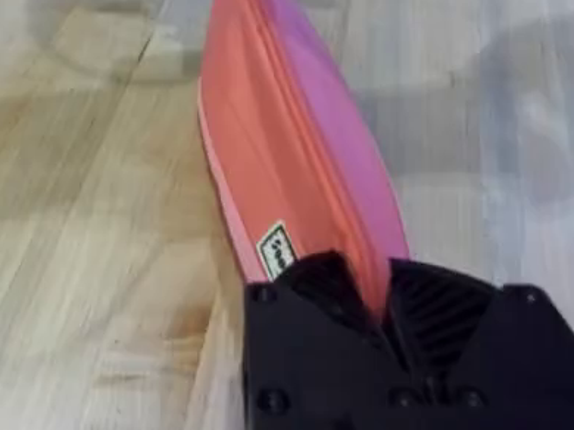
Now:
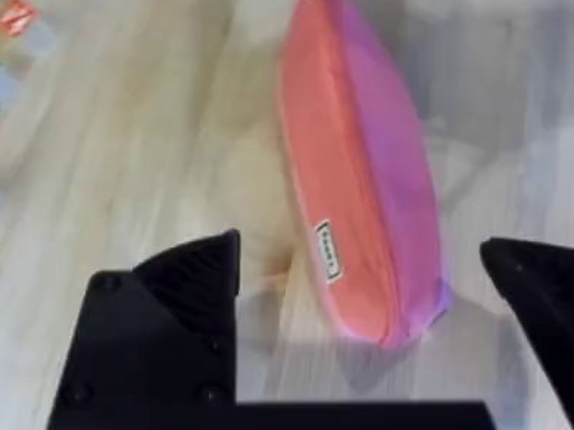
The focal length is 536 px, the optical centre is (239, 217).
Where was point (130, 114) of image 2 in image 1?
[5, 130]
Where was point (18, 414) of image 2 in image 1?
out of view
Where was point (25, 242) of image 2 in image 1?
out of view
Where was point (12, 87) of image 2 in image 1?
out of view
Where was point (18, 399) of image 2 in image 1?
out of view
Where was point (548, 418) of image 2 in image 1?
out of view
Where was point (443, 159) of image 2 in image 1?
[396, 201]
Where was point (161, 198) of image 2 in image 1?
[32, 232]
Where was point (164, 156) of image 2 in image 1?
[43, 182]
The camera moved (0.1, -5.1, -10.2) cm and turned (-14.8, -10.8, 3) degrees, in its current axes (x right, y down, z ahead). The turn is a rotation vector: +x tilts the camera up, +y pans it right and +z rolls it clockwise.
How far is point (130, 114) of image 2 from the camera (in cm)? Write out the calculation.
Match in image 1: (5, 130)
Lens distortion: small
With the camera's turn undone = (5, 130) rotated by (14.8, 10.8, -3) degrees = (98, -1)
Shift in y = -1 - 114 = -115 px
Pixels from centre = -1 - 217 = -218 px
Depth = (focal length * move down - pixels from centre * move ahead) / shift = (536 * (-5.1) - (-218) * (-10.2)) / (-115) = (-2733.6 - 2223.6) / (-115) = -4957.2 / (-115) = 43.1 cm
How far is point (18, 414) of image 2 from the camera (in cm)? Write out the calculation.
Match in image 1: out of view, so can't triangulate
Depth: about 38.4 cm
